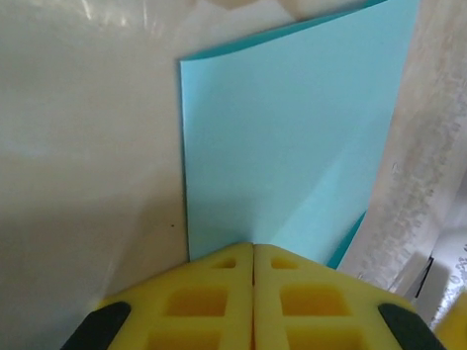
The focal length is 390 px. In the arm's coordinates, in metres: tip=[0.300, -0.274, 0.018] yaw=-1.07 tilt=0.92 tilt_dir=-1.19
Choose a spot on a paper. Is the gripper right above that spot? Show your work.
Paper: at (289, 105)
Where the gripper would land: (239, 253)
Offset right in the image ≈ 0.017 m
Offset up in the image ≈ 0.035 m
Image right, in the arm's axes = (cos(yaw), sin(yaw)) = (cos(-1.07), sin(-1.07)) = (0.480, -0.877)
Image up, in the arm's axes = (-sin(yaw), cos(yaw)) = (0.877, 0.480)
Move = offset right × image right + offset up × image up = 0.017 × (0.480, -0.877) + 0.035 × (0.877, 0.480) = (0.039, 0.002) m
New position = tip + move = (0.300, -0.274) + (0.039, 0.002) = (0.339, -0.272) m
Distance to move = √(0.039² + 0.002²) = 0.039 m
Lined up (within 0.02 m)? 0.039 ≥ 0.02, so no
